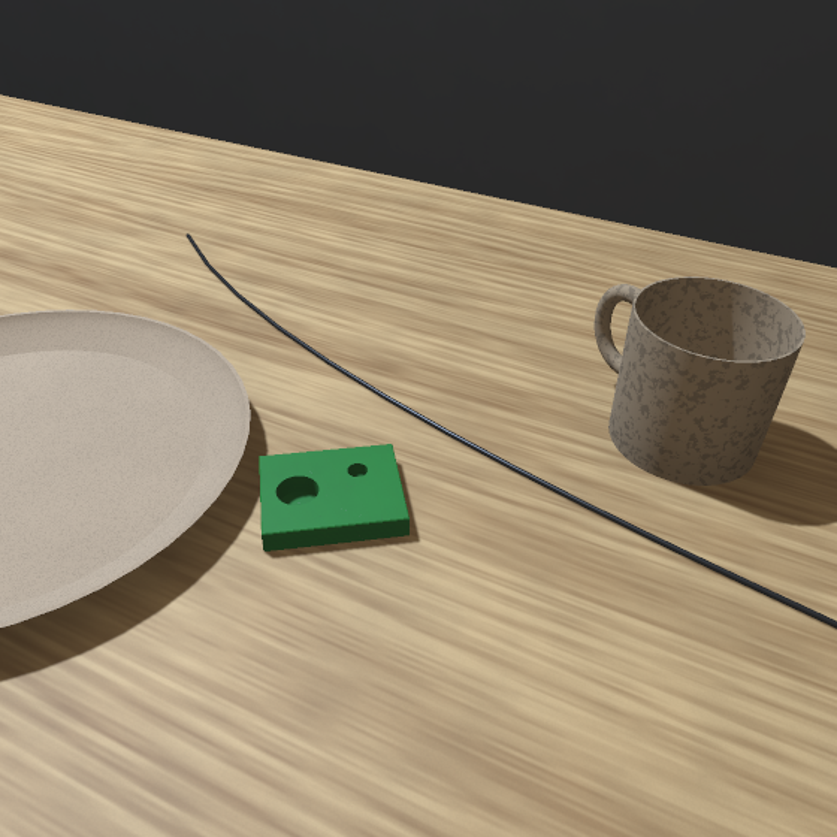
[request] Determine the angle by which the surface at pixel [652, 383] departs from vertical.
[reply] around 1 degree
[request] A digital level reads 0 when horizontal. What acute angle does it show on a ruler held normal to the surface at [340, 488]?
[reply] around 90 degrees
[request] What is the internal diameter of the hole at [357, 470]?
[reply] around 1.1cm
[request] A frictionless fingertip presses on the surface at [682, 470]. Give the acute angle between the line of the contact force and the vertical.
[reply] around 89 degrees
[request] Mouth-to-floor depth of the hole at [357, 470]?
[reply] around 0.6cm
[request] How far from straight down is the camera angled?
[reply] around 52 degrees
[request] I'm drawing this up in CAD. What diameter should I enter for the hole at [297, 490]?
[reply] around 2.2cm
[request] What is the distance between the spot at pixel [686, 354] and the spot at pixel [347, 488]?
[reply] around 18.1cm
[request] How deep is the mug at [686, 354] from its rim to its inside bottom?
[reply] around 7.4cm
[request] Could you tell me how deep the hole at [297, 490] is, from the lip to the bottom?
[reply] around 1.1cm
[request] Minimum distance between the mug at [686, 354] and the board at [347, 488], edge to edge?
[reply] around 12.9cm
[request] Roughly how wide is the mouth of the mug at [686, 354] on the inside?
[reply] around 8.4cm
